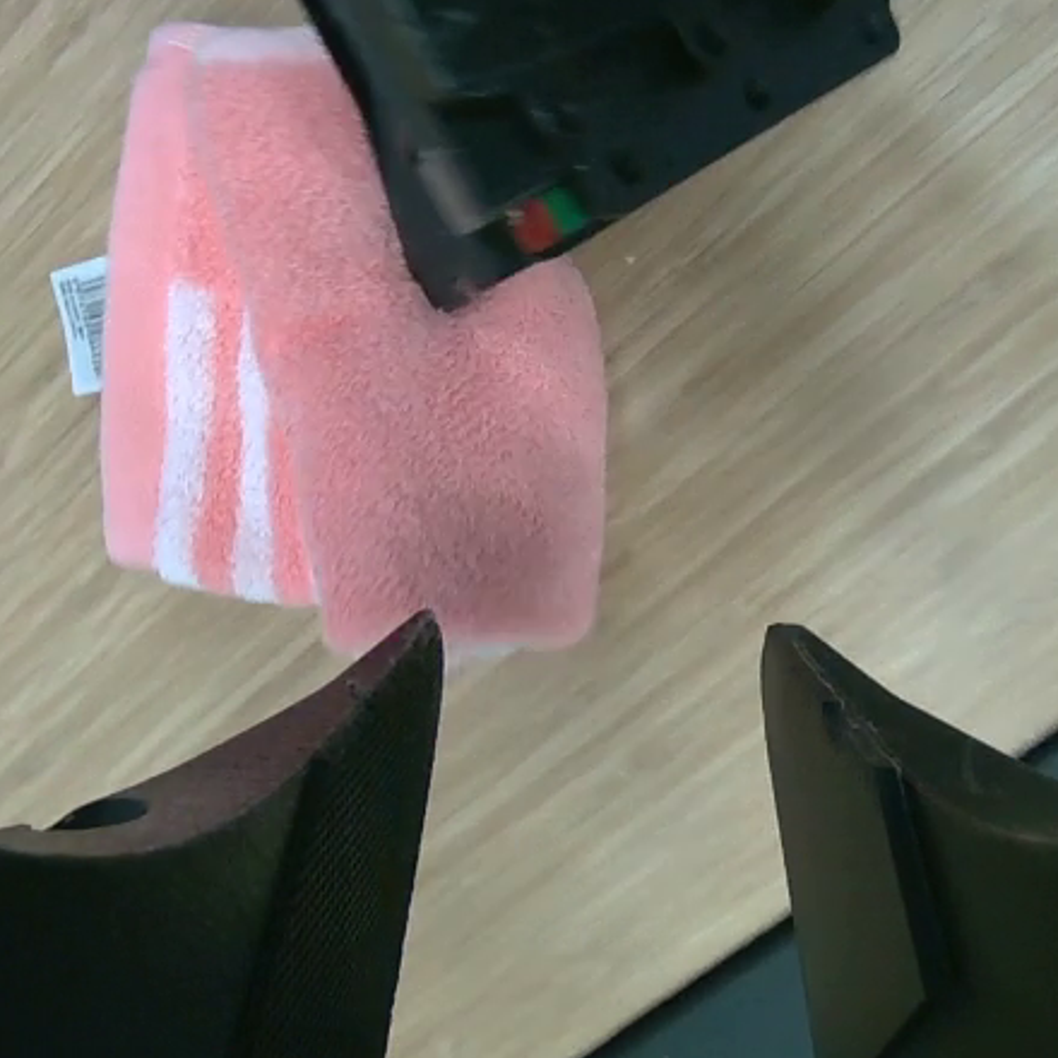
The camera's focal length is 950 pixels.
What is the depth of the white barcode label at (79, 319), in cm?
22.7
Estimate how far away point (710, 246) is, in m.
0.21
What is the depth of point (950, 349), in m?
0.21
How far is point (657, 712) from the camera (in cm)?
23.0
